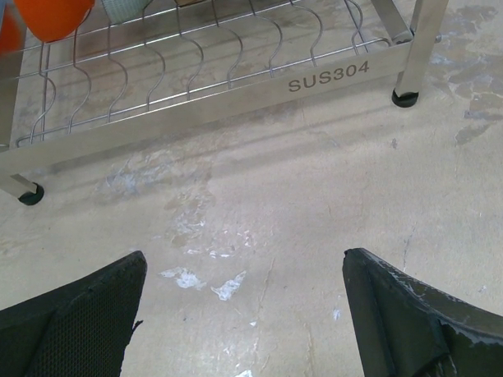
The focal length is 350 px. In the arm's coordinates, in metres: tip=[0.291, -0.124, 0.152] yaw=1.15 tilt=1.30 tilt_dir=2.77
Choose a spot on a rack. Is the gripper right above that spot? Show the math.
Rack: pixel (325, 77)
Going straight down, the gripper lands at: (285, 310)
Gap right in the picture ≈ 0.042 m
Gap up in the picture ≈ 0.163 m
Picture right, in the arm's axes = (cos(yaw), sin(yaw)) = (cos(1.15), sin(1.15)) = (0.408, 0.913)
Picture up, in the arm's axes = (-sin(yaw), cos(yaw)) = (-0.913, 0.408)
Move = gap right * picture right + gap up * picture up = 0.042 * (0.408, 0.913) + 0.163 * (-0.913, 0.408) = (-0.132, 0.105) m
Goal = tip + move = (0.291, -0.124) + (-0.132, 0.105) = (0.159, -0.019) m
Length of the move = sqrt((-0.132)^2 + 0.105^2) = 0.169 m
Lined up (within 0.02 m)? 0.169 >= 0.02, so no
